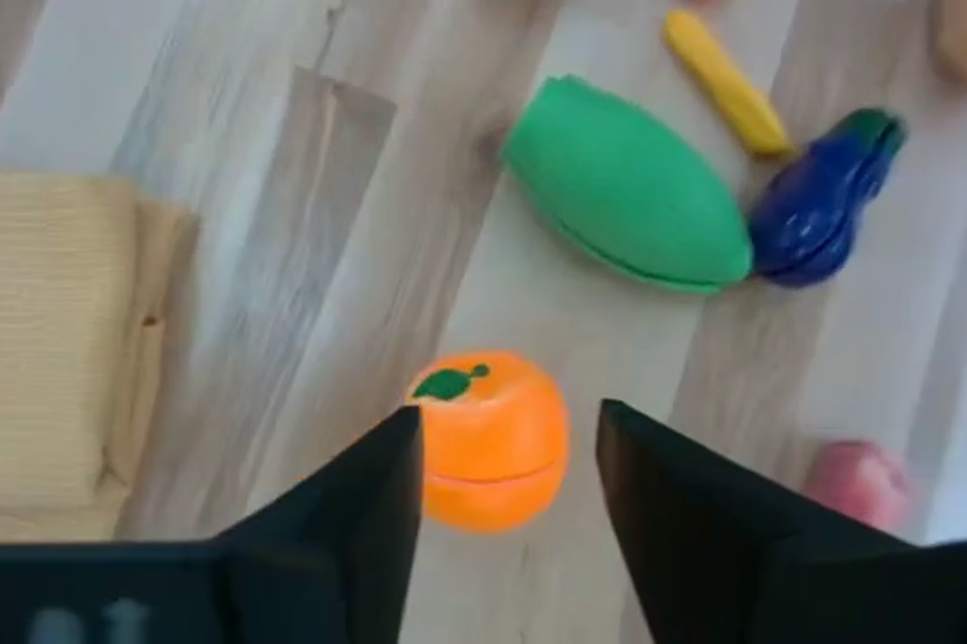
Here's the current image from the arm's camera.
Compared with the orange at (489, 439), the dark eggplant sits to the right in the photo.
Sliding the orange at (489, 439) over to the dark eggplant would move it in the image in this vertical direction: up.
